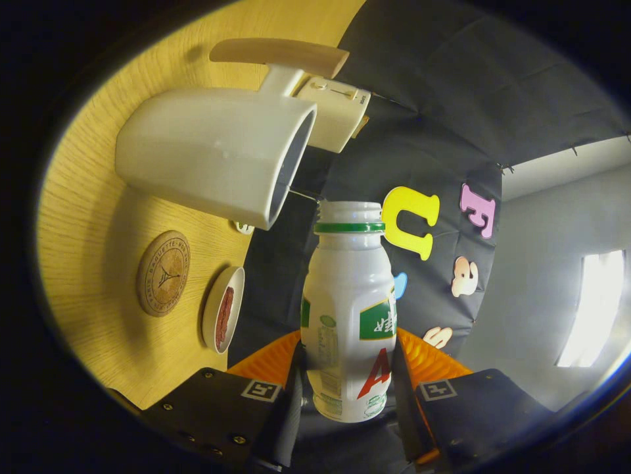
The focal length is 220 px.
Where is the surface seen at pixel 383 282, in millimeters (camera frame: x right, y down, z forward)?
(33, 26, 100)

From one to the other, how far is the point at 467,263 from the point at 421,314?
1.511ft

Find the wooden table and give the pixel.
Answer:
[91, 216]

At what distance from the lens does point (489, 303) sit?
6.169 feet

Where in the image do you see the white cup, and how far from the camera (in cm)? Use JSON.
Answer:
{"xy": [210, 154], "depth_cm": 8.1}

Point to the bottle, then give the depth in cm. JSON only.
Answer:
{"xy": [348, 309], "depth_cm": 9.4}

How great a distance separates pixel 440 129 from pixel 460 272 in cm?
112.5

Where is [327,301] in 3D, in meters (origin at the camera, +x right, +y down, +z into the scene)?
(0.005, 0.035, 0.099)

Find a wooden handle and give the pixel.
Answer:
(279, 56)

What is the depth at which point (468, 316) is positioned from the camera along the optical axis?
99.7 cm

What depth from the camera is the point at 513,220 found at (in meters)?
2.062

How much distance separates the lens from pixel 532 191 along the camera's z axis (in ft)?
6.259

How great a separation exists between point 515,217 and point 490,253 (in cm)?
191.8

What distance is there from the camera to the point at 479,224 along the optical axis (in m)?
1.111

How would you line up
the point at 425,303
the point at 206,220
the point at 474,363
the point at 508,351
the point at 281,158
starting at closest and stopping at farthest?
the point at 281,158, the point at 206,220, the point at 425,303, the point at 508,351, the point at 474,363

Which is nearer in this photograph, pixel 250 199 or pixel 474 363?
pixel 250 199

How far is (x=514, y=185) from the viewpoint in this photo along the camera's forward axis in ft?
6.526

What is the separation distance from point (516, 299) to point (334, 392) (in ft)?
9.174

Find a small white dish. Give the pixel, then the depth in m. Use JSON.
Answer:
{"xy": [223, 318], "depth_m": 0.386}

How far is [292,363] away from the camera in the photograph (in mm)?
96

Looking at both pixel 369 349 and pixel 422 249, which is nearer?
pixel 369 349

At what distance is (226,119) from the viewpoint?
79mm

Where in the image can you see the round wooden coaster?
(162, 273)
